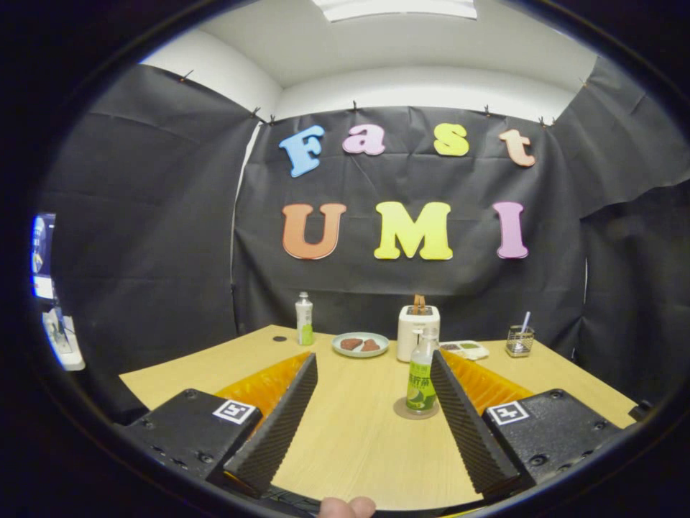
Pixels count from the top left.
How much is the distance from the green label at (421, 379) to the round brown coaster at (402, 411)? 10.6 cm
How distant is the point at (461, 271) from the flat white tray at (464, 350)? 40.7 cm
Find out if the round brown coaster at (402, 411) is farther than 18 cm from the camera
Return a boolean. true
what's the real distance the point at (380, 146) to the point at (249, 335) 113.6 cm
Guess how far the green label at (421, 379) is from the lens. 33.1 cm
What depth does the camera see the flat white tray at (464, 350) at? 61.8 cm
If you measured straight from the point at (447, 249) to the point at (297, 244) with a ruler, what would you get? 67.2 cm
In this photo, does the point at (380, 146) lie less than 50 cm from the point the shot was taken from? Return a boolean. false
